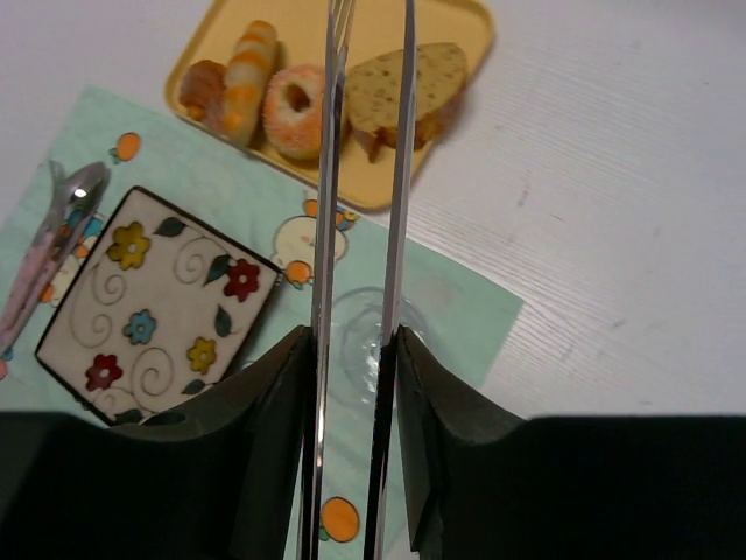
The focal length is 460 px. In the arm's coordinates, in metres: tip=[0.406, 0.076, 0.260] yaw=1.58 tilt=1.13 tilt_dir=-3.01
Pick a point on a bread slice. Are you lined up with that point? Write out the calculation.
Bread slice: at (374, 81)
Where the gripper would land, going straight down: (439, 372)
Gap right in the picture ≈ -0.046 m
Gap up in the picture ≈ 0.257 m
Picture right, in the arm's axes = (cos(yaw), sin(yaw)) = (cos(1.58), sin(1.58)) = (-0.009, 1.000)
Picture up, in the arm's axes = (-sin(yaw), cos(yaw)) = (-1.000, -0.009)
Move = gap right × picture right + gap up × picture up = -0.046 × (-0.009, 1.000) + 0.257 × (-1.000, -0.009) = (-0.257, -0.048) m
New position = tip + move = (0.406, 0.076) + (-0.257, -0.048) = (0.149, 0.028) m
Length of the move = √((-0.257)² + (-0.048)²) = 0.261 m
Lined up (within 0.02 m)? 0.261 ≥ 0.02, so no
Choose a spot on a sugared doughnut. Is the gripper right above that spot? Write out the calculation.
Sugared doughnut: at (294, 102)
Where the gripper would land, going straight down: (439, 372)
Gap right in the picture ≈ -0.124 m
Gap up in the picture ≈ 0.249 m
Picture right, in the arm's axes = (cos(yaw), sin(yaw)) = (cos(1.58), sin(1.58)) = (-0.009, 1.000)
Picture up, in the arm's axes = (-sin(yaw), cos(yaw)) = (-1.000, -0.009)
Move = gap right × picture right + gap up × picture up = -0.124 × (-0.009, 1.000) + 0.249 × (-1.000, -0.009) = (-0.248, -0.126) m
New position = tip + move = (0.406, 0.076) + (-0.248, -0.126) = (0.158, -0.050) m
Length of the move = √((-0.248)² + (-0.126)²) = 0.278 m
Lined up (within 0.02 m)? 0.278 ≥ 0.02, so no
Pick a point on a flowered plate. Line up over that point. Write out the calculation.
Flowered plate: at (154, 320)
Where the gripper would land, going straight down: (439, 372)
Gap right in the picture ≈ -0.278 m
Gap up in the picture ≈ 0.053 m
Picture right, in the arm's axes = (cos(yaw), sin(yaw)) = (cos(1.58), sin(1.58)) = (-0.009, 1.000)
Picture up, in the arm's axes = (-sin(yaw), cos(yaw)) = (-1.000, -0.009)
Move = gap right × picture right + gap up × picture up = -0.278 × (-0.009, 1.000) + 0.053 × (-1.000, -0.009) = (-0.050, -0.278) m
New position = tip + move = (0.406, 0.076) + (-0.050, -0.278) = (0.356, -0.202) m
Length of the move = √((-0.050)² + (-0.278)²) = 0.282 m
Lined up to begin with (within 0.02 m)? 0.282 ≥ 0.02, so no
